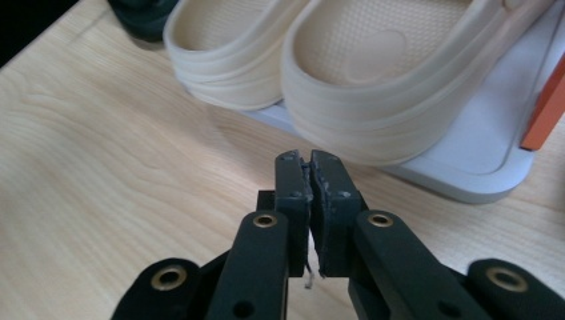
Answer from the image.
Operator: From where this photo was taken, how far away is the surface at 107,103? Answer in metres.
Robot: 0.259 metres
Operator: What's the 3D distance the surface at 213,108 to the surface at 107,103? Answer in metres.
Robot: 0.113 metres
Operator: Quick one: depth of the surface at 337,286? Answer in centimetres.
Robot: 13.9 centimetres
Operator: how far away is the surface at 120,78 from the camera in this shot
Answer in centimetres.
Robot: 27.3 centimetres
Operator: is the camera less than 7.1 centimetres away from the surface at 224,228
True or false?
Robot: false
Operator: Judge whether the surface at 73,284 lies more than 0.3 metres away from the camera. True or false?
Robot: false
